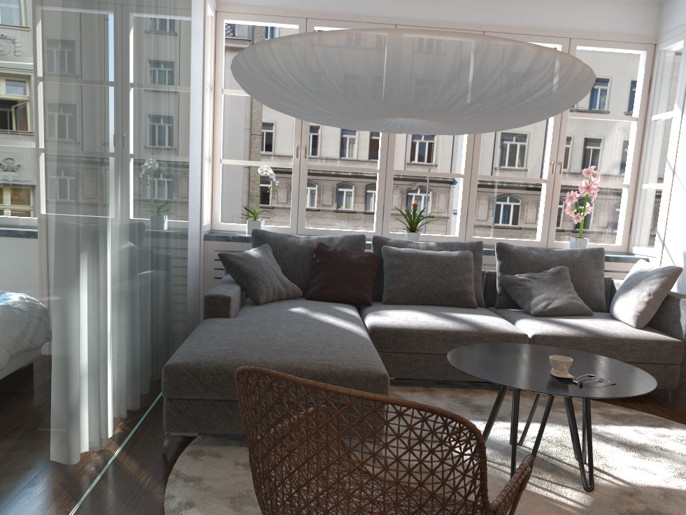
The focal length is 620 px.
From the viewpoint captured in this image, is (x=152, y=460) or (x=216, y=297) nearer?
(x=152, y=460)

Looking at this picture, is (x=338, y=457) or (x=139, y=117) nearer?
(x=338, y=457)

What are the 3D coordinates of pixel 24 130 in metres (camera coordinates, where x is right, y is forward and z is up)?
(-0.85, 1.67, 0.34)

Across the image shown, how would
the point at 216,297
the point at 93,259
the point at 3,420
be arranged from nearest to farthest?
the point at 3,420 < the point at 93,259 < the point at 216,297

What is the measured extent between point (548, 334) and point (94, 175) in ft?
8.77

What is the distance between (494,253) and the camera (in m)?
4.82

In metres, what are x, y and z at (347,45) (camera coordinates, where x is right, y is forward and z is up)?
(0.02, 2.00, 0.66)

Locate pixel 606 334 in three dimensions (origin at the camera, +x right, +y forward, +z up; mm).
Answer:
(1596, 3728, -464)

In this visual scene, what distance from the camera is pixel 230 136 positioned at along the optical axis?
61.2 m

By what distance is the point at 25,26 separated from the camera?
5.49 ft

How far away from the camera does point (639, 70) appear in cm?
3131

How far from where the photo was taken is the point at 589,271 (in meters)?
4.50

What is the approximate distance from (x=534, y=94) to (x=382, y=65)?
574mm

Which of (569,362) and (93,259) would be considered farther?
(569,362)

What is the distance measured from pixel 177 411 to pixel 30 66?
1467mm

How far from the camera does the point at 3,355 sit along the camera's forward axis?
157 centimetres

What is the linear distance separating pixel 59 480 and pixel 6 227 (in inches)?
34.6

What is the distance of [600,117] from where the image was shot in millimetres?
5100

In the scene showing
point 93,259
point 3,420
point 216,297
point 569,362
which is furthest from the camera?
point 216,297

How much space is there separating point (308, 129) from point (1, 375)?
145 inches

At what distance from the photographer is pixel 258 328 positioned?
3183 mm

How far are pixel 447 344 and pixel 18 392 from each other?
2.47 metres

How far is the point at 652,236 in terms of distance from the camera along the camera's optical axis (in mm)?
44821
